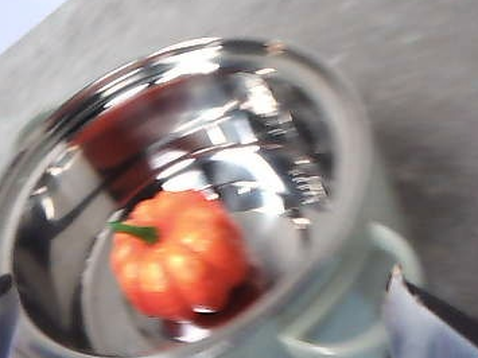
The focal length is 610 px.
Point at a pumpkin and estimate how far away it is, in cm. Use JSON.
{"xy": [179, 253], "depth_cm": 33.8}
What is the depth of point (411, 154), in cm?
44.9
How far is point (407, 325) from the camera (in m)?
0.115
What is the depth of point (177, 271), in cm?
33.5
